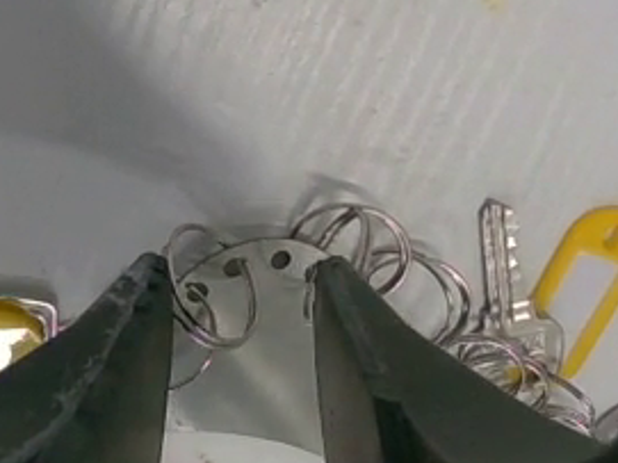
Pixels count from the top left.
Operator: Tell me the distance from the viewpoint to the point @ (587, 265). Answer in millimetres.
Robot: 217mm
Operator: So how far away from us is the surface at (174, 204) in this picture in millimetres?
Robot: 164mm
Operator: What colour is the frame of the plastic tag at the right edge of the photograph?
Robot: The frame of the plastic tag is yellow.
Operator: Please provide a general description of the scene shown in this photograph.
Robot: Two dark gripper fingers extend from the bottom of the view over a flat metal piece with a row of holes along its curved edge. Several metal rings are looped through or near the holes, and a key lies to the right beside more rings and a coloured plastic tag. Everything rests on a pale, scuffed surface.
Operator: the depth at the surface at (448, 12) in millimetres?
Robot: 169mm
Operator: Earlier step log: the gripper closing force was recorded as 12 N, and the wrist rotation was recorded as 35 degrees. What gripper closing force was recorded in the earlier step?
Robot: The recorded gripper closing force was 12 N.
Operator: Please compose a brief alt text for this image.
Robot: A robotic gripper is positioned over a perforated metal plate with rings, near a key on a pale surface.
